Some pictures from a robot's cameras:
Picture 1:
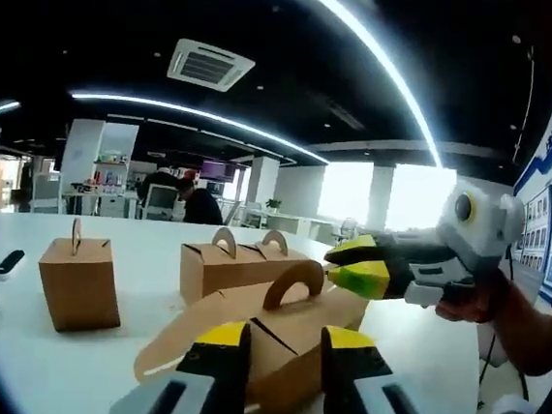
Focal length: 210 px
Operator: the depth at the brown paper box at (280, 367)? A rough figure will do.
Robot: Around 0.1 metres.
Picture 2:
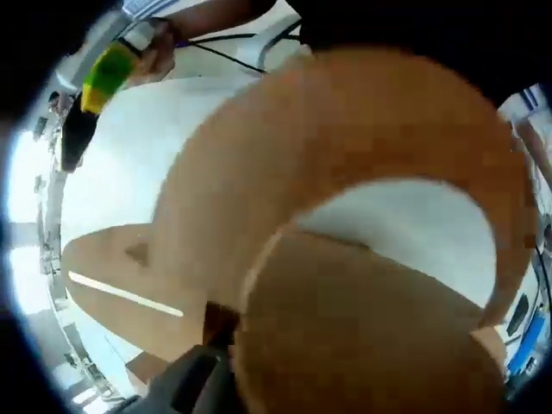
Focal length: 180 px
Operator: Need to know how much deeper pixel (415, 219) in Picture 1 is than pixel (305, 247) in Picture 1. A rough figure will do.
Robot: Around 2.7 metres.
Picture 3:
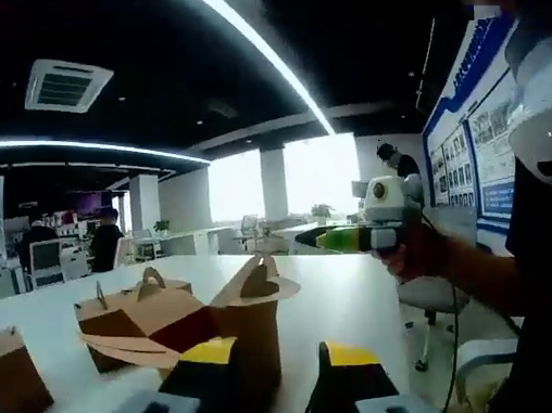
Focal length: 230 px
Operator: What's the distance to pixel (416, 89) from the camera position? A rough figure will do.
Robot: Around 2.8 metres.
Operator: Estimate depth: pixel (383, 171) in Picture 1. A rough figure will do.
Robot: Around 4.3 metres.
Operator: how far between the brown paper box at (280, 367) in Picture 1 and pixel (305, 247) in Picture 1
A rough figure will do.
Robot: Around 0.8 metres.
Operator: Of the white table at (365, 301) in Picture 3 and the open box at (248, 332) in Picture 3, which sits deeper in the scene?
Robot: The white table.
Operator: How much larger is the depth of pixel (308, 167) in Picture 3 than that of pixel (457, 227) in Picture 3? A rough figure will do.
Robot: Around 3.5 metres.
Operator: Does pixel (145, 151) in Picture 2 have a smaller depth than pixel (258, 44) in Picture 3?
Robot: Yes.
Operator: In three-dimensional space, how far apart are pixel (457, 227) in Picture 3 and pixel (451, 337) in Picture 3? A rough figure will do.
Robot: Around 0.8 metres.
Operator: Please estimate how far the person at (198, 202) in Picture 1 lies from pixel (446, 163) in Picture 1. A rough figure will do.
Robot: Around 4.7 metres.
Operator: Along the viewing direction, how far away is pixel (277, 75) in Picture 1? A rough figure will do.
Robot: Around 2.4 metres.
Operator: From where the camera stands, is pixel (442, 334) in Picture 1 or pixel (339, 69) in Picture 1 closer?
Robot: Pixel (442, 334) in Picture 1.
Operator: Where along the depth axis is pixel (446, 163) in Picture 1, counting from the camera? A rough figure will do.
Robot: Around 3.2 metres.
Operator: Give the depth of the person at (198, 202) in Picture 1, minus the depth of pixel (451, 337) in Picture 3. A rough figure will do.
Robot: 1.3 metres.
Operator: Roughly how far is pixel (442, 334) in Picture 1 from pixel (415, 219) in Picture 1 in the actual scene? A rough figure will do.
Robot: Around 4.4 metres.
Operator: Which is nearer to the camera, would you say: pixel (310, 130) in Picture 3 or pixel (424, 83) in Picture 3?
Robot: Pixel (424, 83) in Picture 3.
